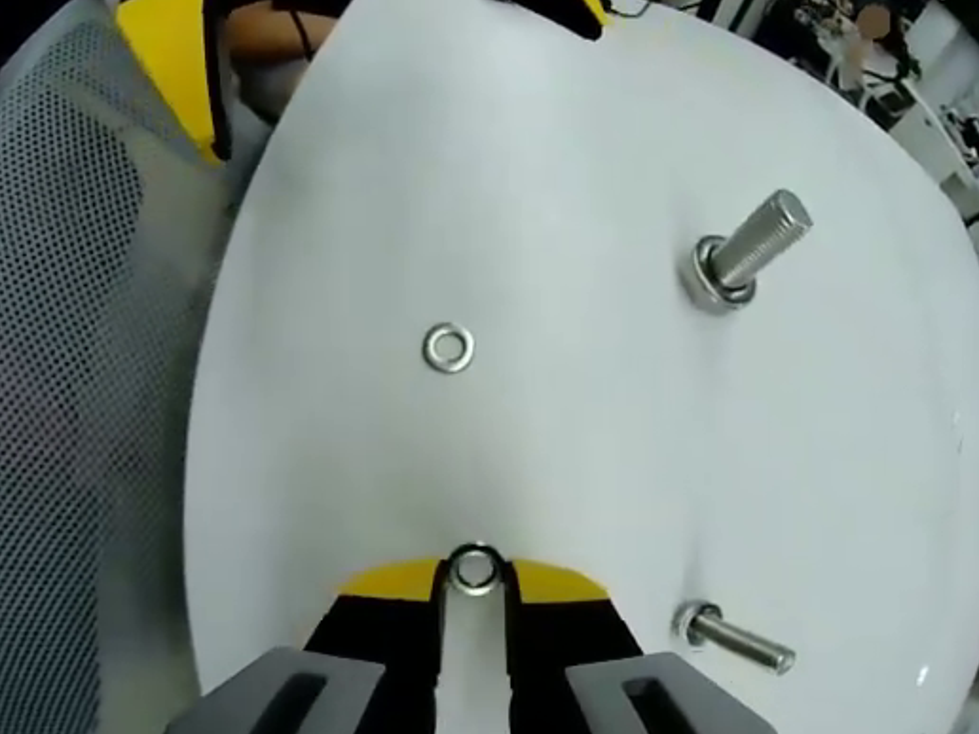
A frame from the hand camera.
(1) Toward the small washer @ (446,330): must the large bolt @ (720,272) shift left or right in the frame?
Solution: Left.
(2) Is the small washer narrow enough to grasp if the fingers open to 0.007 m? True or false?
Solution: False.
